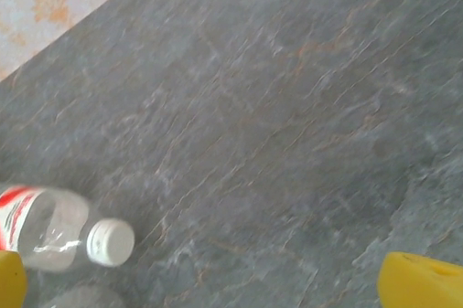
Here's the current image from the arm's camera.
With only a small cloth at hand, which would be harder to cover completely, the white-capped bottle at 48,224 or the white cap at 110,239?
The white-capped bottle.
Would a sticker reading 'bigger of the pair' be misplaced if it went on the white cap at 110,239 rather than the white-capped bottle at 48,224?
Yes.
